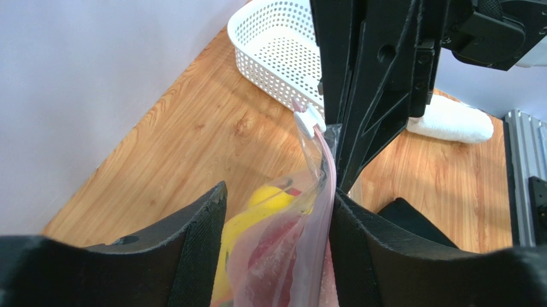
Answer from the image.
Query: how far the stiffer pink zip strip from gripper fingers
Use a full sentence.
Result: Right now, the stiffer pink zip strip is 0.033 metres from the gripper tips.
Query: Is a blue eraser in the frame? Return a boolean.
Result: false
